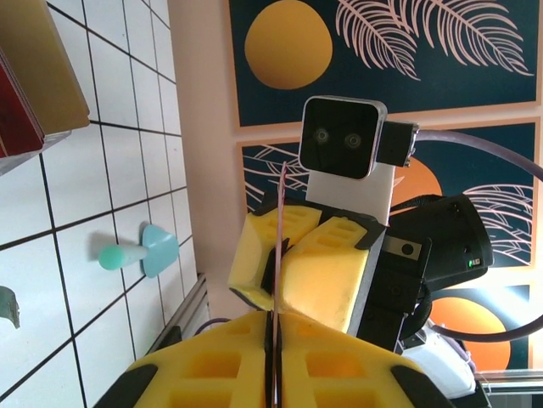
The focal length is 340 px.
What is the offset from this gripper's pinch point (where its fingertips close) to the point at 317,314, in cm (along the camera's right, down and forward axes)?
(1.6, 0.5, 2.7)

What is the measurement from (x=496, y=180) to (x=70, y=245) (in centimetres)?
78.0

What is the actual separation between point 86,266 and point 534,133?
83.9cm

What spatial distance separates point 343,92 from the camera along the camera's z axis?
2.302 ft

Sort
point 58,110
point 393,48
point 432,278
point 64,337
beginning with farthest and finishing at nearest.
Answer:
point 393,48
point 64,337
point 432,278
point 58,110

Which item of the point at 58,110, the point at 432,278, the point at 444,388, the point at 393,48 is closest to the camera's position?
the point at 58,110

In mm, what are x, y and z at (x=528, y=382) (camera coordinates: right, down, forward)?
(573, 392, 739)

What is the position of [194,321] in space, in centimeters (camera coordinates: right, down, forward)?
(-14.9, 22.8, 66.1)

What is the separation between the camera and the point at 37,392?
0.852 ft

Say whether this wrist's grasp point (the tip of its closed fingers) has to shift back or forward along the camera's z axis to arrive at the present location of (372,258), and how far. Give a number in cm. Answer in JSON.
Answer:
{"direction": "forward", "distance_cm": 4.5}

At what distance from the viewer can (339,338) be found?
7.3cm

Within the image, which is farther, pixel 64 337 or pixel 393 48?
pixel 393 48

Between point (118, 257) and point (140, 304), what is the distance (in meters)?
0.131

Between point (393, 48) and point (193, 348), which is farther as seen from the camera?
point (393, 48)

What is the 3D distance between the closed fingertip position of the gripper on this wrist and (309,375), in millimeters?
33

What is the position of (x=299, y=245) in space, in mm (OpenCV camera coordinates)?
(11, 15, 128)

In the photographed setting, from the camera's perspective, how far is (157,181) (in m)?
0.530

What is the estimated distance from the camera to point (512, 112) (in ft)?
2.247

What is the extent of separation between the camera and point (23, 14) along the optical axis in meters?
0.177

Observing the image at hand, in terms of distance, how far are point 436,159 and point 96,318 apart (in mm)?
676

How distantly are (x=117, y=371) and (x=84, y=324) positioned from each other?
88 mm

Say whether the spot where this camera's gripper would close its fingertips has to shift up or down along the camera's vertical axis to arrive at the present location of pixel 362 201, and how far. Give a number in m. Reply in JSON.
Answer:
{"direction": "up", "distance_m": 0.037}

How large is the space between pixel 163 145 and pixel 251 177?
22.2cm

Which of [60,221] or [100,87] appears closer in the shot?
[60,221]

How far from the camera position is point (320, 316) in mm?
121

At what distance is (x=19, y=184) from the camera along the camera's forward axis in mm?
256

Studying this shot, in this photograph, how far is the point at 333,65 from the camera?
0.695m
